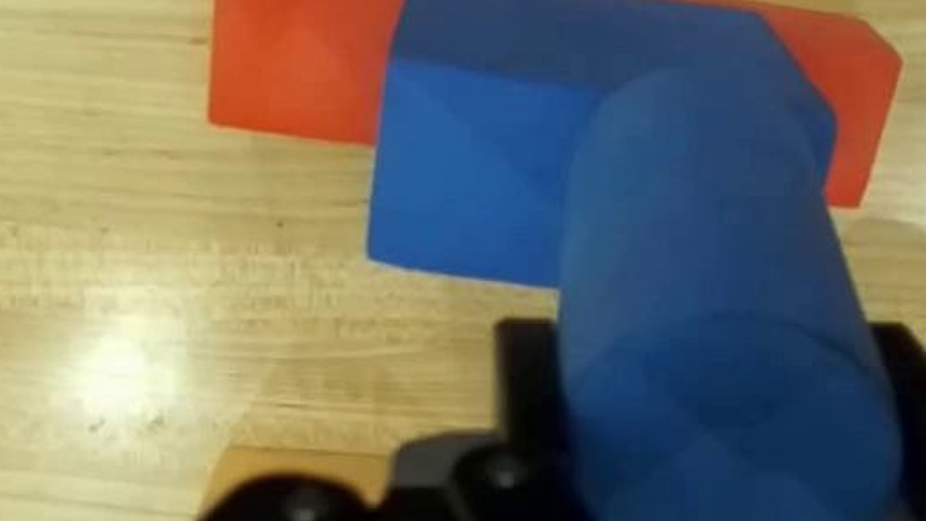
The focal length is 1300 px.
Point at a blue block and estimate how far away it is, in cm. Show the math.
Pixel: (727, 388)
Endpoints: (563, 371), (854, 298)
Size in pixels = √((854 − 563)² + (371 − 298)²) = 300 px
True size ≈ 3.5 cm
Distance = focal length × true size / size in pixels = 1300 × 3.5 / 300 = 15.2 cm
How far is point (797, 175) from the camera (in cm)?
17.3
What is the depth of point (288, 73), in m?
0.28
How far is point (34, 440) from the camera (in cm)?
37.2
